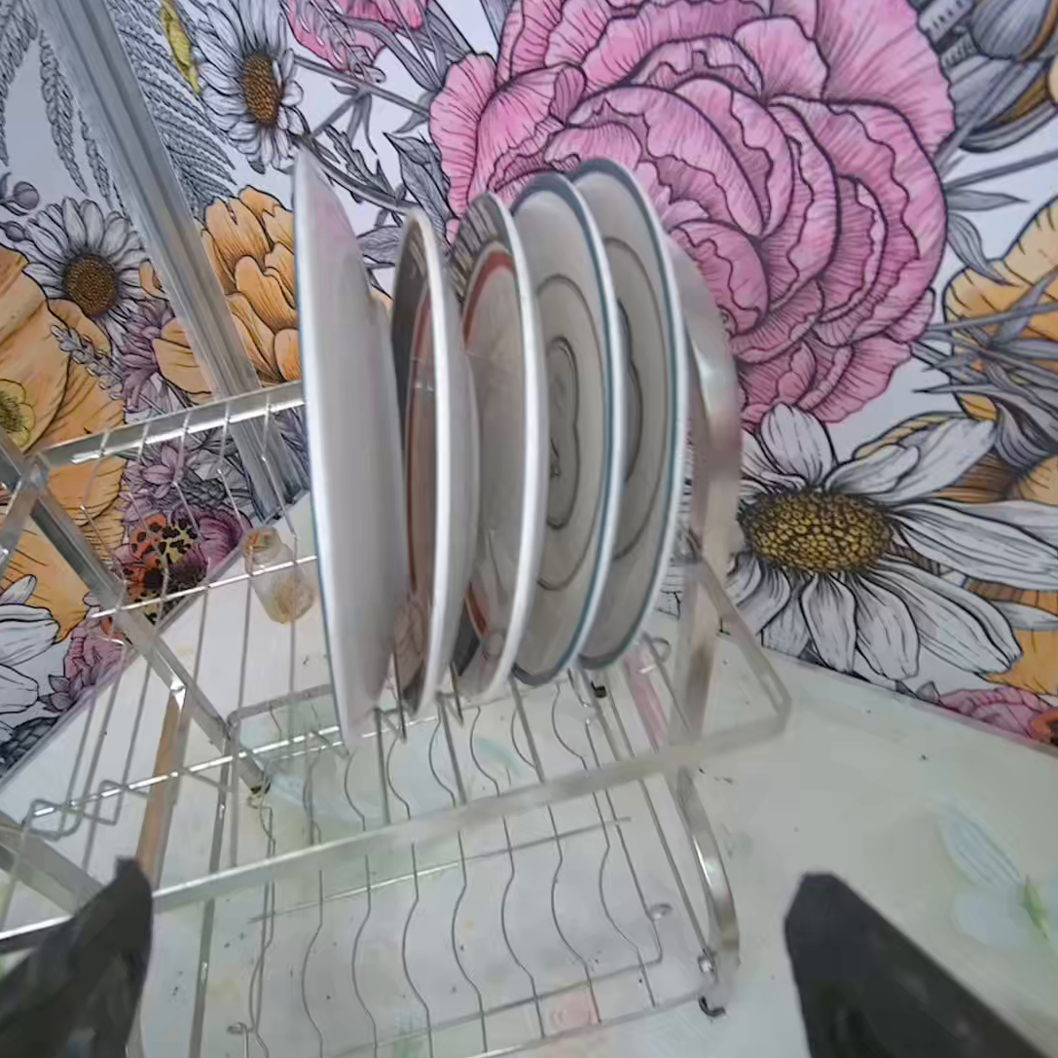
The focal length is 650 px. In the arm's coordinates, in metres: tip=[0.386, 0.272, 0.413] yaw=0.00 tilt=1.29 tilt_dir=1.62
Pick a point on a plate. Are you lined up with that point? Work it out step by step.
Plate: pixel (654, 376)
Spot straight below the gripper: below the picture
Gap right in the picture ≈ 0.050 m
Gap up in the picture ≈ 0.131 m
Picture right, in the arm's axes = (cos(yaw), sin(yaw)) = (cos(0.00), sin(0.00)) = (1.000, 0.000)
Picture up, in the arm's axes = (-sin(yaw), cos(yaw)) = (0.000, 1.000)
Move = gap right × picture right + gap up × picture up = 0.050 × (1.000, 0.000) + 0.131 × (0.000, 1.000) = (0.050, 0.131) m
Target = tip + move = (0.386, 0.272) + (0.050, 0.131) = (0.436, 0.403) m
Length of the move = √(0.050² + 0.131²) = 0.140 m
Lined up (within 0.02 m)? 0.140 ≥ 0.02, so no
